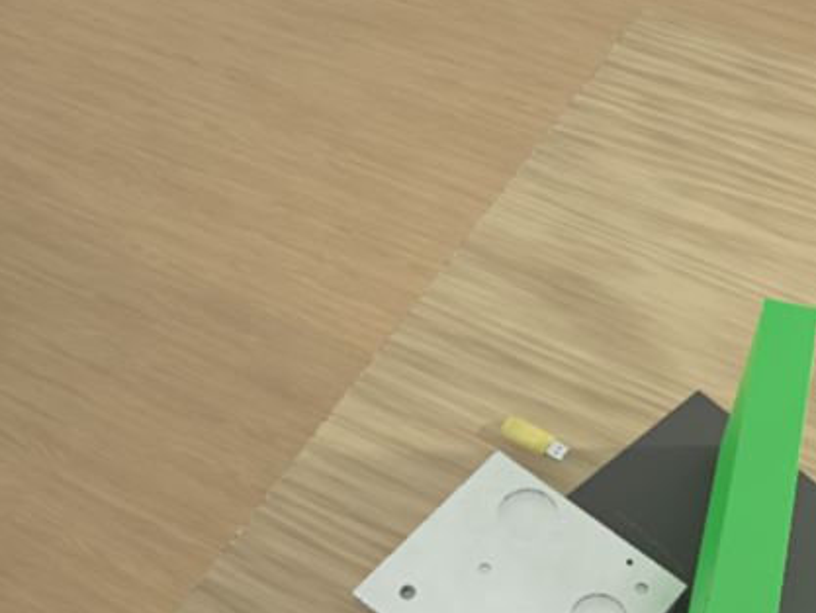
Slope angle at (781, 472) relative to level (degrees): 0
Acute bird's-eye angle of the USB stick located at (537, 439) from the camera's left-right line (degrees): 37
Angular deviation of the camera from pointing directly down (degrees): 41
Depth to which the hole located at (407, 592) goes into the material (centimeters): 0.9
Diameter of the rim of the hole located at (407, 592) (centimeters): 1.1
